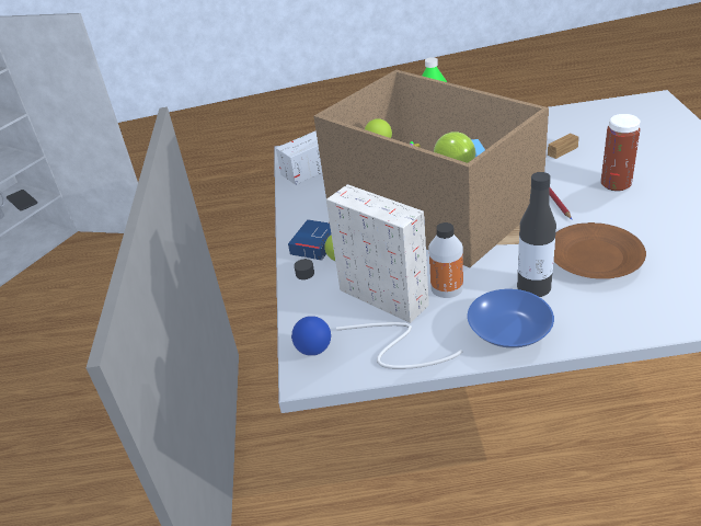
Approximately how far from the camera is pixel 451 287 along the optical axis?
127.1cm

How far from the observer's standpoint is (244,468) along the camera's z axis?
1916mm

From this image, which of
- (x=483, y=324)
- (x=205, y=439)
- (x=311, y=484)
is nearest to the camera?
(x=483, y=324)

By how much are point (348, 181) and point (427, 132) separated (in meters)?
0.251

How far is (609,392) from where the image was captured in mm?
1985

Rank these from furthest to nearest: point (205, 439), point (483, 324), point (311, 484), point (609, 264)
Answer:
point (311, 484)
point (205, 439)
point (609, 264)
point (483, 324)

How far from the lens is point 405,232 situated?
1.130 meters

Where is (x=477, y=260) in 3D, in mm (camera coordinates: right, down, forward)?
(242, -5, 1357)

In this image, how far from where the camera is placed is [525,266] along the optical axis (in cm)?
123.0

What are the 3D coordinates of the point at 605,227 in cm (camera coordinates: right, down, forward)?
(49.3, -6.9, 137.3)

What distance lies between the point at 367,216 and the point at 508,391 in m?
1.061

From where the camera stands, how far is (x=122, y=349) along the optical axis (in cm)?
114.6

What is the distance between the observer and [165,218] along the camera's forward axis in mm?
1565

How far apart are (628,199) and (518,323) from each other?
452mm

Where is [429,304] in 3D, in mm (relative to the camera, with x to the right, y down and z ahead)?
(143, 74, 1277)

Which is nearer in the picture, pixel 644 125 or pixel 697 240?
pixel 697 240

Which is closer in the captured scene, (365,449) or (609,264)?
(609,264)

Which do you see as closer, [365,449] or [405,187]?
[405,187]

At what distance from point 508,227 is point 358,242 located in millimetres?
357

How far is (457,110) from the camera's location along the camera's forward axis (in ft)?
4.924

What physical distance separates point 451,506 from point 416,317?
0.727 m

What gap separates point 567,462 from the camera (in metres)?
1.820

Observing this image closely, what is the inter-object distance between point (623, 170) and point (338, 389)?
769mm
